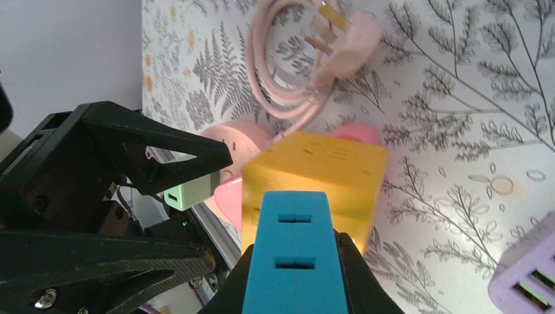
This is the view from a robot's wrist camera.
How far does the camera sit from point [300, 95]? -> About 21 centimetres.
is point [437, 22] closer than 20 centimetres to the camera
Return a boolean. -> True
Out of point [192, 292] and point [414, 209], which one is the farther away? -> Point [192, 292].
Give me the range from the camera to point [4, 152]. -> About 13 centimetres.
Find the distance between point [83, 42] and point [300, 95]. -> About 45 centimetres.
Can you see whether point [83, 42] or point [57, 200] is farther from the camera? -> Point [83, 42].
